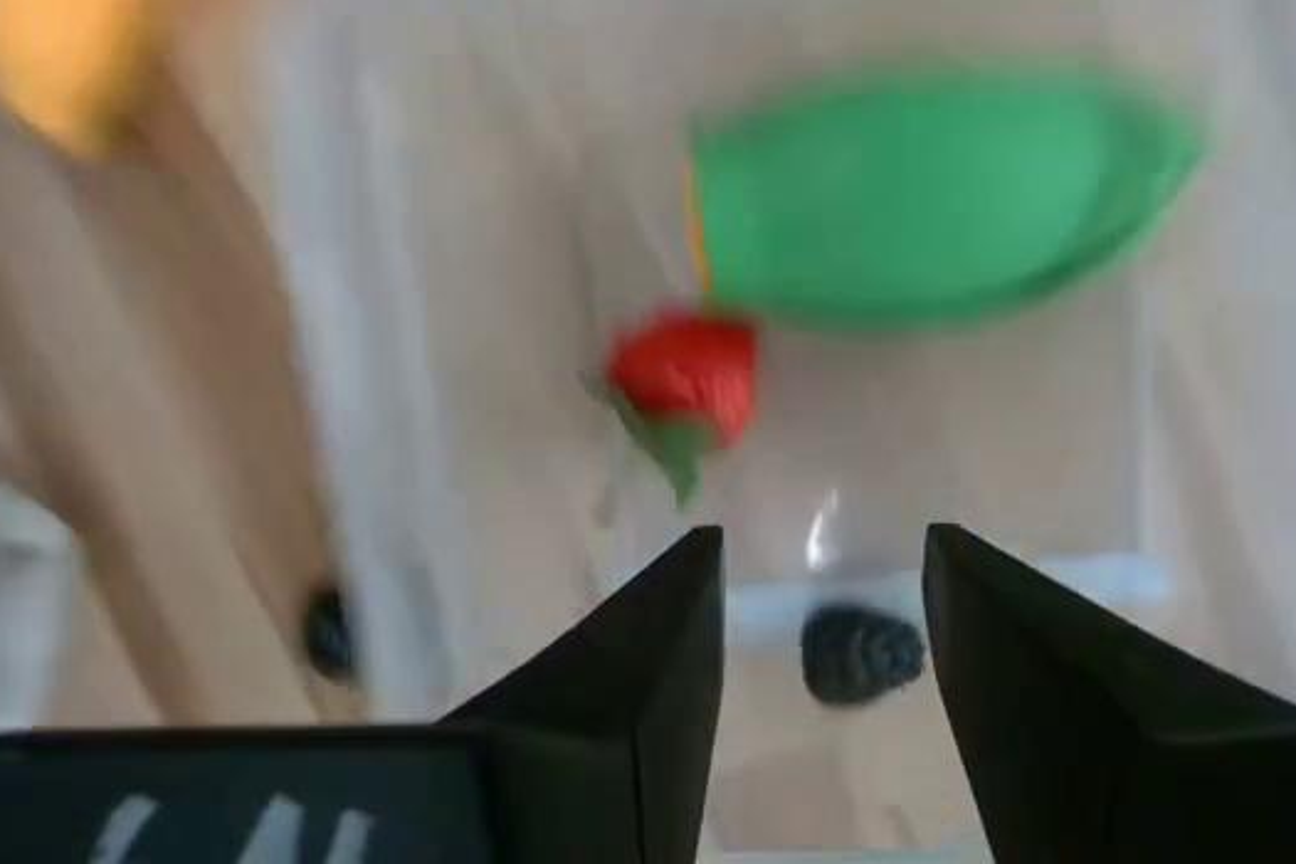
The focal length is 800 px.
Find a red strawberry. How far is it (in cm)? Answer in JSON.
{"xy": [680, 366], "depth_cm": 15.1}
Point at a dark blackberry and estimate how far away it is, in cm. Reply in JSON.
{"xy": [860, 643], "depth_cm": 17.3}
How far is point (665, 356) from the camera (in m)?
0.153
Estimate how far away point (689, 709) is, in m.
0.077
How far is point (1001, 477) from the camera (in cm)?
17.9
